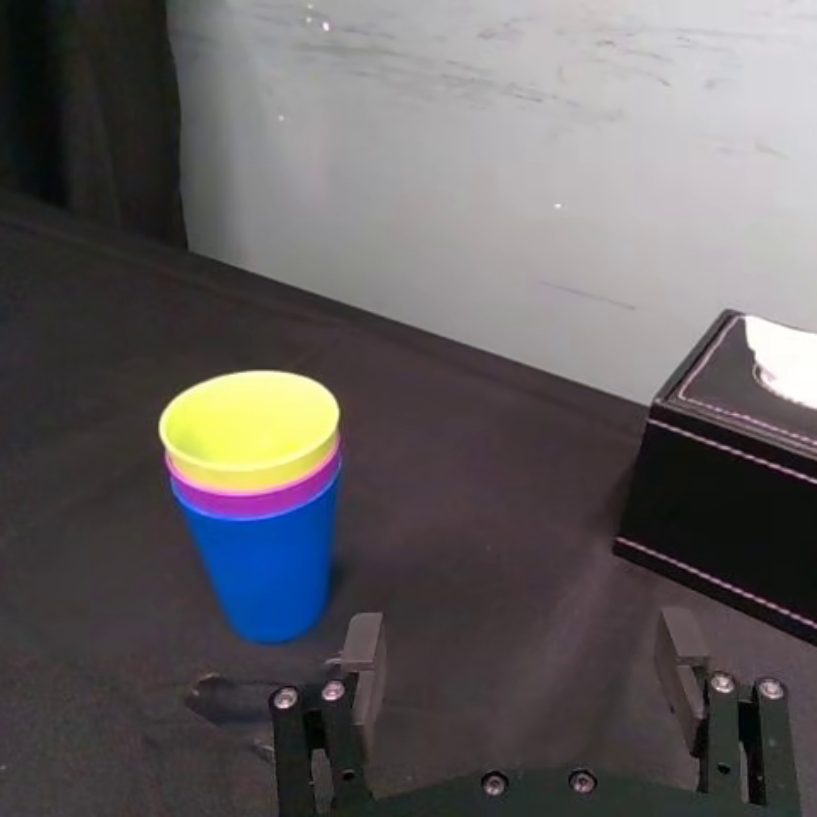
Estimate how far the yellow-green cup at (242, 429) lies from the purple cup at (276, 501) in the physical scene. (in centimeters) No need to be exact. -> Somewhere around 5 cm.
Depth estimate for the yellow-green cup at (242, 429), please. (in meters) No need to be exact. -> Somewhere near 0.28 m.
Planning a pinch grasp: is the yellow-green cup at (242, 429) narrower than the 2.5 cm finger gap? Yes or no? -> No
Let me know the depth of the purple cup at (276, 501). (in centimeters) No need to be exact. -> I'd say 24 cm.
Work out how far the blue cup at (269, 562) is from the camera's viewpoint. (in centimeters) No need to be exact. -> Maybe 25 cm.
